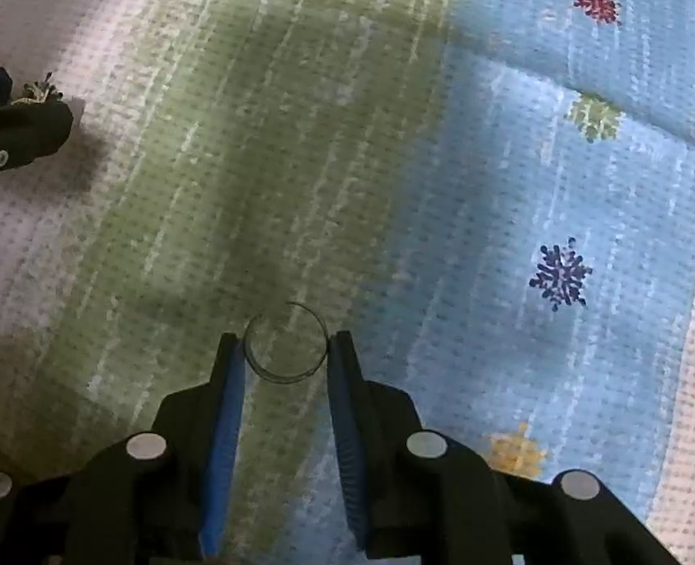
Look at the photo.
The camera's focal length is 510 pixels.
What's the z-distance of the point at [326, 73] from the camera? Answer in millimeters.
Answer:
155 mm.
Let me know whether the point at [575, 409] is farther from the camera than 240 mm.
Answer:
No.
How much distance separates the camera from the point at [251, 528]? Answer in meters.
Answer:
0.134 m.
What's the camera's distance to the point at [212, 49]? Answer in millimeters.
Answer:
154 mm.
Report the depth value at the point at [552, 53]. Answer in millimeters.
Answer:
162 mm.
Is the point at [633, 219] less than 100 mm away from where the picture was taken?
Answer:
No.
